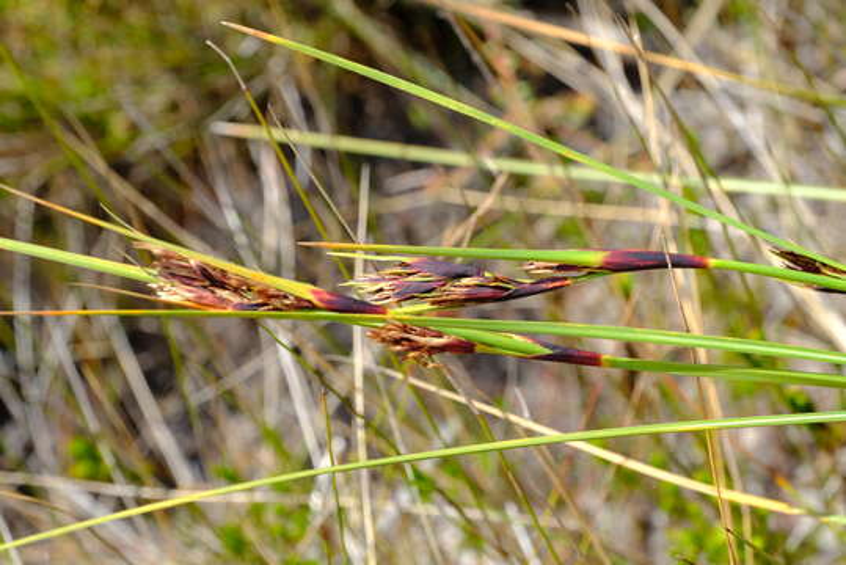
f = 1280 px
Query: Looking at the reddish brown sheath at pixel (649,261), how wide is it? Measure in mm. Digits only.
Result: 3
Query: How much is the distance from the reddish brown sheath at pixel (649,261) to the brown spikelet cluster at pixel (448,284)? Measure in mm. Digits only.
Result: 31
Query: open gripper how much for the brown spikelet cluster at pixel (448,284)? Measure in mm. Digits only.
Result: 7
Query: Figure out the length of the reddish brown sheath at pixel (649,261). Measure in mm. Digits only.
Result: 16
